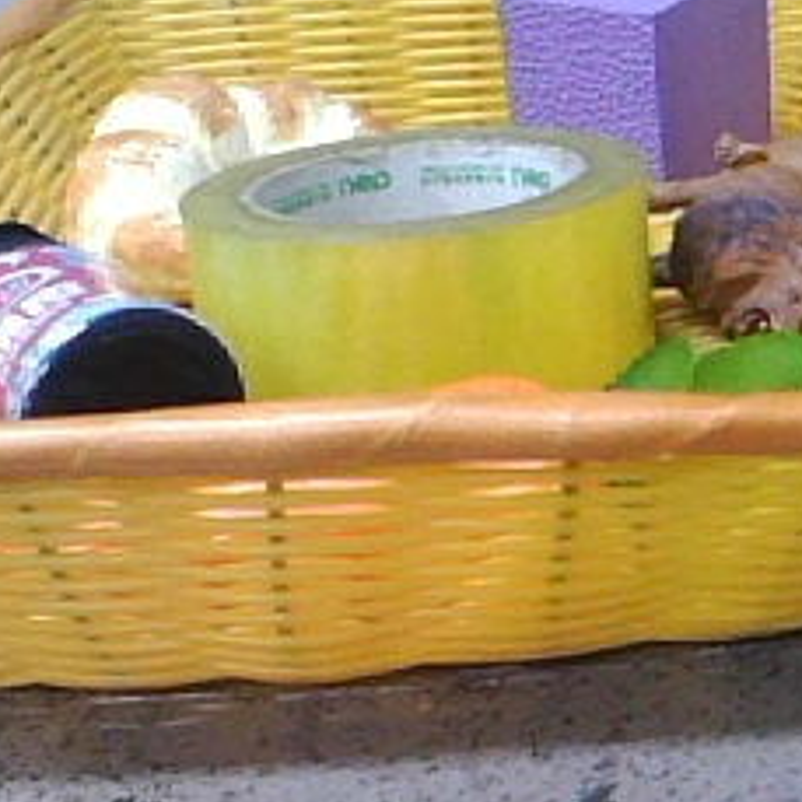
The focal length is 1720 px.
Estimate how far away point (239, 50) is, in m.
0.588
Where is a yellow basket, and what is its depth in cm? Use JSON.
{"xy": [299, 541], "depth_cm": 26.7}
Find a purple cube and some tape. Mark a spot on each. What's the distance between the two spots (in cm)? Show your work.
Purple cube: at (642, 50), depth ≈ 49.5 cm
Tape: at (422, 257), depth ≈ 36.0 cm
Offset in the image plane ≈ 9.6 cm
Depth offset = 49.5 - 36.0 = 13.5 cm
Straight-line distance = √(offset in the image plane² + depth offset²) = √(9.6² + 13.5²) = 16.6 cm
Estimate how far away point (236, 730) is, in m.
0.301
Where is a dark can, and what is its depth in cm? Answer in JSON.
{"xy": [50, 334], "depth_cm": 33.7}
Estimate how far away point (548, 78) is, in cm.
52.3
